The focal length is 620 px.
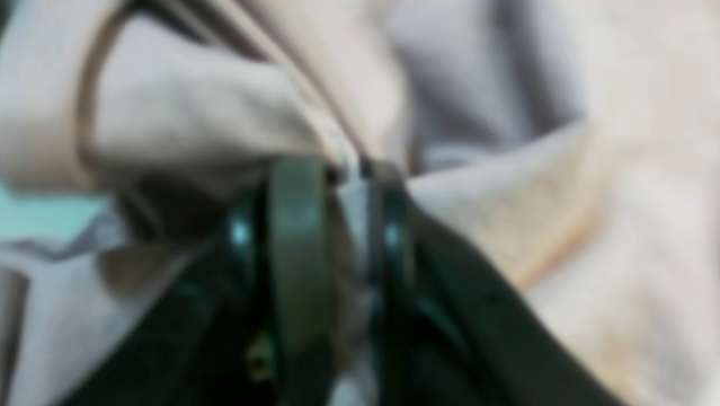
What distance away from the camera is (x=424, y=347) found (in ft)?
0.29

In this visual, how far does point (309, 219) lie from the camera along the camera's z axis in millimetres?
93

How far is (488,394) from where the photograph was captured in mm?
69

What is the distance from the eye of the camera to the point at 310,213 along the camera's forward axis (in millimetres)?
93

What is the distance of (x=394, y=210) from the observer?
0.10 metres

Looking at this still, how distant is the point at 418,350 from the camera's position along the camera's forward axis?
9.1cm

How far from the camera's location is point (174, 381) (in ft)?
0.22

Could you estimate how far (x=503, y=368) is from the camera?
69mm
